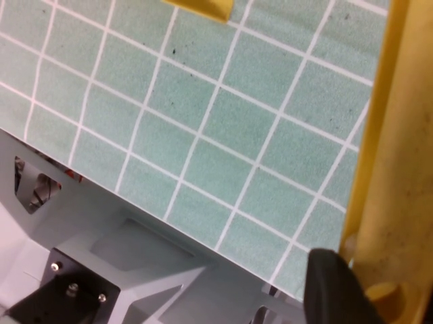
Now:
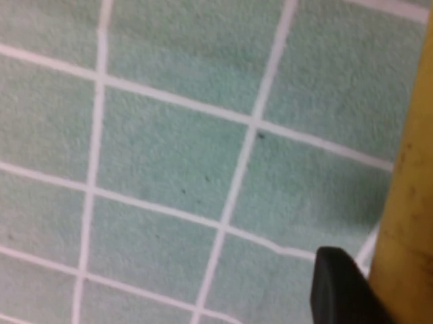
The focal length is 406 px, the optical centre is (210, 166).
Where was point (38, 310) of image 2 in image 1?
[221, 187]
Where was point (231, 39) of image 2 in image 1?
[376, 45]
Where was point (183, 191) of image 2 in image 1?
[330, 121]
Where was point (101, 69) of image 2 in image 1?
[308, 52]
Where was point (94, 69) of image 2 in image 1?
[305, 52]
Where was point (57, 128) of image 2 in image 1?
[275, 78]
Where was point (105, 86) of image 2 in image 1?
[307, 60]
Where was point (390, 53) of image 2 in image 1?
out of view
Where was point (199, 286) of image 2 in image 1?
[323, 182]
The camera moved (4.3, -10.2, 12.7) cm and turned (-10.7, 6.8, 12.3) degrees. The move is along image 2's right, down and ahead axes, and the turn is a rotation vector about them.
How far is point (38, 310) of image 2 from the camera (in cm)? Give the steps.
In image 1: (221, 187)
Lens distortion: small
With the camera's turn undone = (221, 187) rotated by (10.7, -6.8, -12.3) degrees = (169, 114)
Disparity in y = 114 - 310 = -196 px
Pixels from centre = 114 - 166 = -52 px
Depth = (focal length × move down - pixels from centre × move ahead) / disparity = (406 × (-10.2) - (-52) × 12.7) / (-196) = (-4141.2 - (-660.4)) / (-196) = -3480.8 / (-196) = 17.8 cm
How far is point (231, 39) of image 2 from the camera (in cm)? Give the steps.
In image 1: (376, 45)
Lens distortion: small
With the camera's turn undone = (376, 45) rotated by (10.7, -6.8, -12.3) degrees = (295, -67)
Disparity in y = -67 - 39 = -106 px
Pixels from centre = -67 - 166 = -233 px
Depth = (focal length × move down - pixels from centre × move ahead) / disparity = (406 × (-10.2) - (-233) × 12.7) / (-106) = (-4141.2 - (-2959.1)) / (-106) = -1182.1 / (-106) = 11.2 cm
